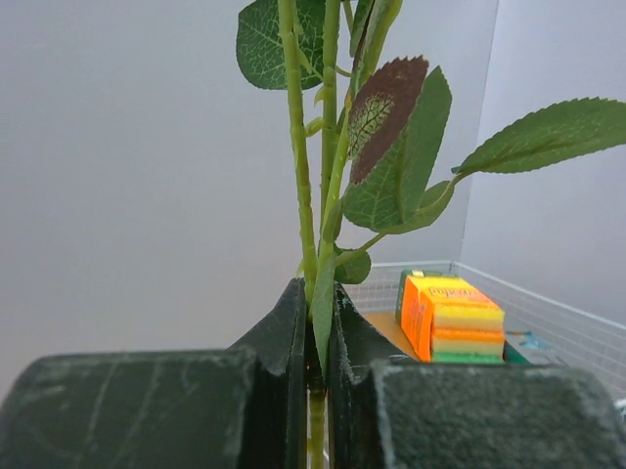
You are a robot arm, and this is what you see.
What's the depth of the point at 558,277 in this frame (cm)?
Close to 45.6 centimeters.
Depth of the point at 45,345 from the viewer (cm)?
37.7 centimeters or so.
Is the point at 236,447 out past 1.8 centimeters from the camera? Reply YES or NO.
YES
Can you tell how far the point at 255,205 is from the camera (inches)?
The depth is 17.3 inches.
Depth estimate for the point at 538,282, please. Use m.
0.480 meters.
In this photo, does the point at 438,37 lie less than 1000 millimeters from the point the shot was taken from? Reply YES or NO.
YES
